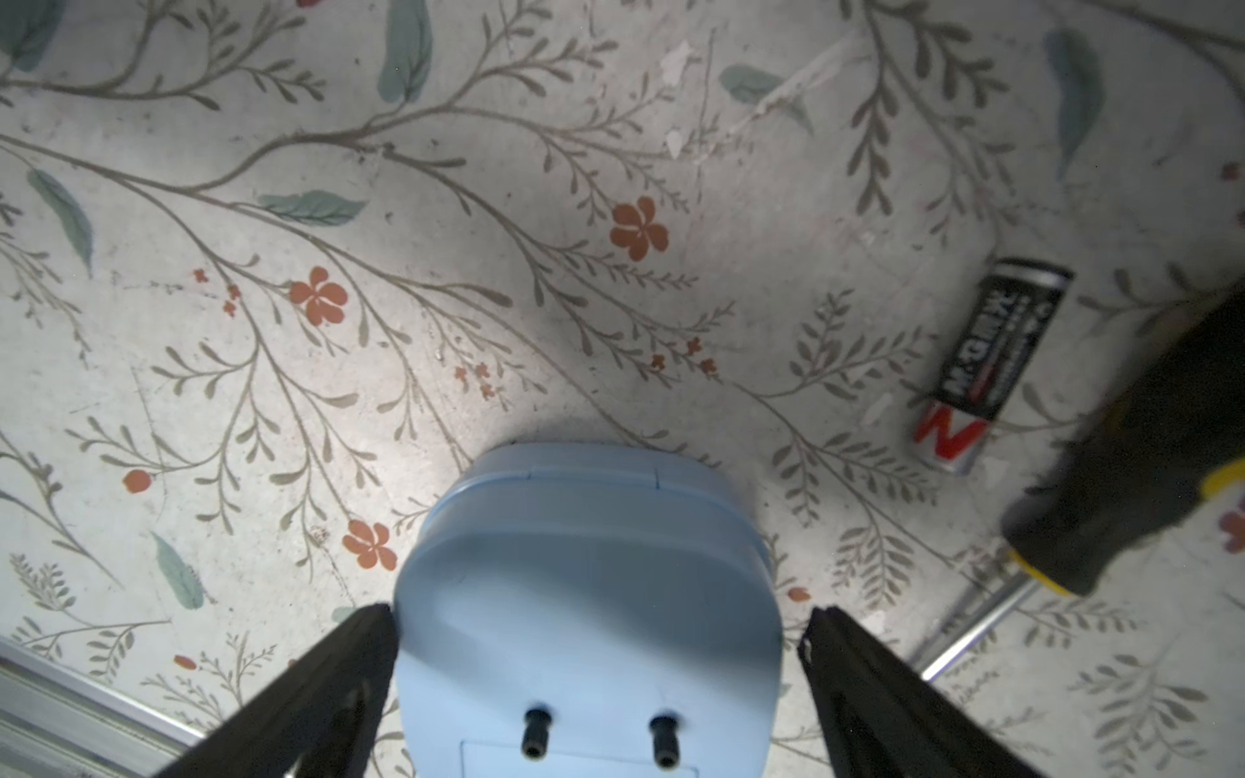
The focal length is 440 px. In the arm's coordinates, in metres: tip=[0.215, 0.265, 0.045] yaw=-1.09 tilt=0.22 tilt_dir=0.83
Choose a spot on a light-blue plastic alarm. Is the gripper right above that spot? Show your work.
Light-blue plastic alarm: pixel (586, 594)
Spot straight below the gripper: (606, 629)
Gap right in the image ~ -0.004 m
Gap up in the image ~ 0.010 m
Image right, in the arm's axes = (cos(yaw), sin(yaw)) = (cos(-1.09), sin(-1.09)) = (0.462, -0.887)
Image up, in the arm's axes = (-sin(yaw), cos(yaw)) = (0.887, 0.462)
Move = gap right * image right + gap up * image up = -0.004 * (0.462, -0.887) + 0.010 * (0.887, 0.462) = (0.007, 0.008) m
New position = tip + move = (0.215, 0.265) + (0.007, 0.008) = (0.222, 0.273) m
Distance to move = sqrt(0.007**2 + 0.008**2) = 0.011 m
Lined up (within 0.02 m)? 0.011 < 0.02, so yes
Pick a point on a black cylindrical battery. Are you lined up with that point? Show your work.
Black cylindrical battery: pixel (998, 356)
Spot straight below the gripper: (606, 629)
Gap right in the image ~ 0.086 m
Gap up in the image ~ 0.053 m
Image right, in the arm's axes = (cos(yaw), sin(yaw)) = (cos(-1.09), sin(-1.09)) = (0.462, -0.887)
Image up, in the arm's axes = (-sin(yaw), cos(yaw)) = (0.887, 0.462)
Move = gap right * image right + gap up * image up = 0.086 * (0.462, -0.887) + 0.053 * (0.887, 0.462) = (0.087, -0.052) m
New position = tip + move = (0.215, 0.265) + (0.087, -0.052) = (0.302, 0.213) m
Distance to move = sqrt(0.087**2 + (-0.052)**2) = 0.101 m
Lined up (within 0.02 m)? 0.101 >= 0.02, so no
